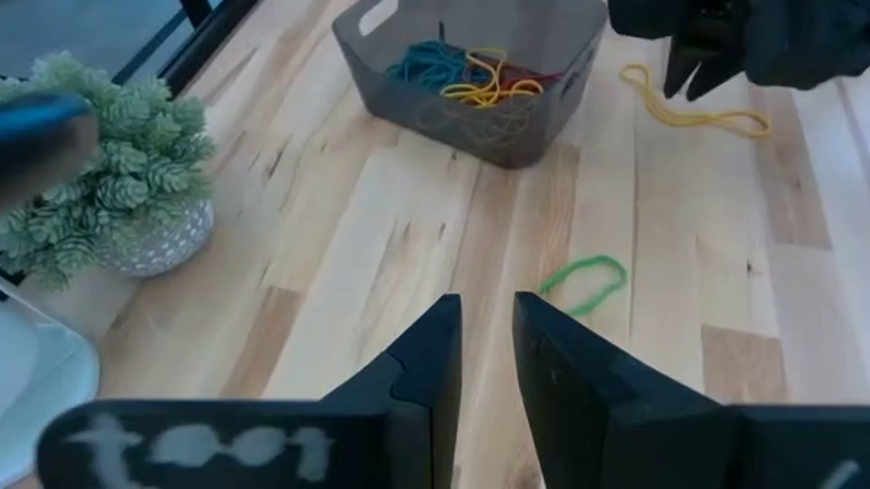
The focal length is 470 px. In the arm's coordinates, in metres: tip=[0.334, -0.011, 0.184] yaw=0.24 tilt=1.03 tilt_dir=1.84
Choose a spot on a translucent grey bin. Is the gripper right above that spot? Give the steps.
Translucent grey bin: pixel (469, 7)
Where the gripper would land: (483, 483)
Offset right in the image ≈ 0.004 m
Offset up in the image ≈ 0.395 m
Image right, in the arm's axes = (cos(yaw), sin(yaw)) = (cos(0.24), sin(0.24)) = (0.971, 0.238)
Image up, in the arm's axes = (-sin(yaw), cos(yaw)) = (-0.238, 0.971)
Move = offset right × image right + offset up × image up = 0.004 × (0.971, 0.238) + 0.395 × (-0.238, 0.971) = (-0.090, 0.384) m
New position = tip + move = (0.334, -0.011) + (-0.090, 0.384) = (0.244, 0.373) m
Distance to move = √((-0.090)² + 0.384²) = 0.394 m
Lined up (within 0.02 m)? 0.394 ≥ 0.02, so no
